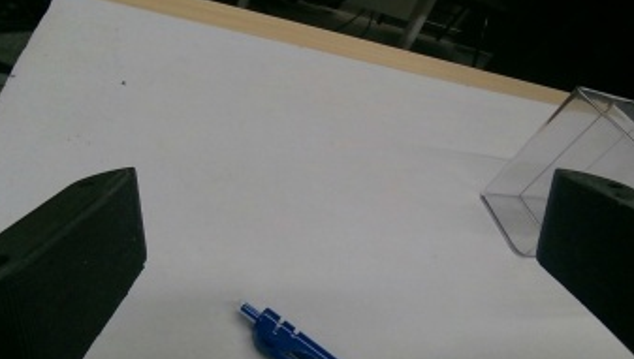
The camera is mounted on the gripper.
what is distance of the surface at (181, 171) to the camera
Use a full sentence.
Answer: The camera depth at the surface at (181, 171) is 232 millimetres.
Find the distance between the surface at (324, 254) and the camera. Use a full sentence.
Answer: The camera depth at the surface at (324, 254) is 226 millimetres.
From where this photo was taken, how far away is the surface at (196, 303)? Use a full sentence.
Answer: Relative to the camera, the surface at (196, 303) sits at a depth of 182 millimetres.
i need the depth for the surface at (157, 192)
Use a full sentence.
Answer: Along the camera's viewing axis, the surface at (157, 192) is 216 millimetres out.
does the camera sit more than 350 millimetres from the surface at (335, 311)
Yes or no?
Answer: No
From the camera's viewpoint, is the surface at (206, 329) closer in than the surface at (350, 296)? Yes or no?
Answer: Yes
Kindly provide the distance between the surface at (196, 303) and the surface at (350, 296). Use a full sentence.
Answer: The surface at (350, 296) lies at a distance from the surface at (196, 303) of about 78 millimetres.
